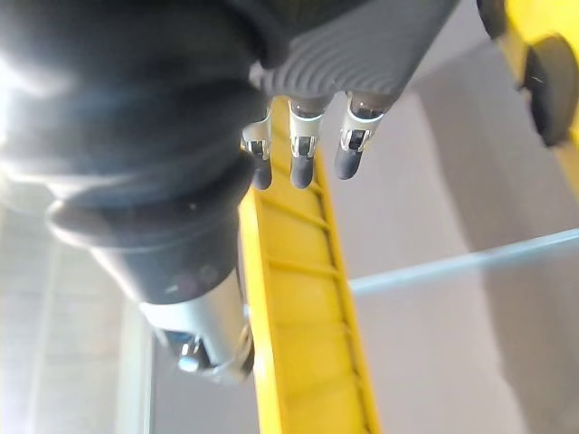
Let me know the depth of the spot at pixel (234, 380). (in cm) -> Close to 11.2 cm.
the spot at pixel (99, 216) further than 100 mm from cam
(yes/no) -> no
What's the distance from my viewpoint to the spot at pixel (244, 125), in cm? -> Looks like 6.4 cm.
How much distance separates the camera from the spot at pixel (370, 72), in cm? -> 7.0 cm.
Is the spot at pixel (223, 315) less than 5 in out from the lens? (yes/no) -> yes
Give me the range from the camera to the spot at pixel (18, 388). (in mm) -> It's 1513 mm away.
